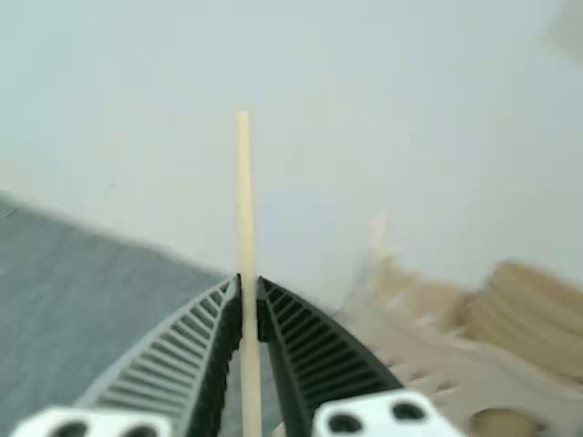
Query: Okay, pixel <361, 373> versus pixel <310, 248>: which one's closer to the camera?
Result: Should be pixel <361, 373>.
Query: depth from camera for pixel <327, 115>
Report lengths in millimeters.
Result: Its depth is about 409 mm.
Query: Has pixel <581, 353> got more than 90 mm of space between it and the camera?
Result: Yep.
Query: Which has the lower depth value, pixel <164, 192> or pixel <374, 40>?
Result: Pixel <374, 40> is nearer the lens.
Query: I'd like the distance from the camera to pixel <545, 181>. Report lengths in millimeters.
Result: Its depth is about 429 mm.
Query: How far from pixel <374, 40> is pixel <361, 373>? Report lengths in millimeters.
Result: Best guess: 356 mm.
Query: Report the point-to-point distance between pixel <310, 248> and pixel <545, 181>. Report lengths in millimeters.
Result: Somewhere around 256 mm.
